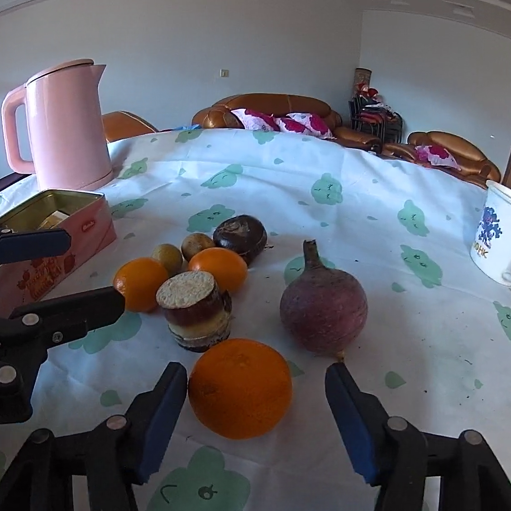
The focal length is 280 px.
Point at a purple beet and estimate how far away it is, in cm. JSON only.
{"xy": [323, 308], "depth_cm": 13.3}
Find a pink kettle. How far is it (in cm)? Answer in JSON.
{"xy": [64, 124], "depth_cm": 27.9}
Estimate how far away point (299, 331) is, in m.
0.141
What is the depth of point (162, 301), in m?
0.144
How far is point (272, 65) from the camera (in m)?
2.381
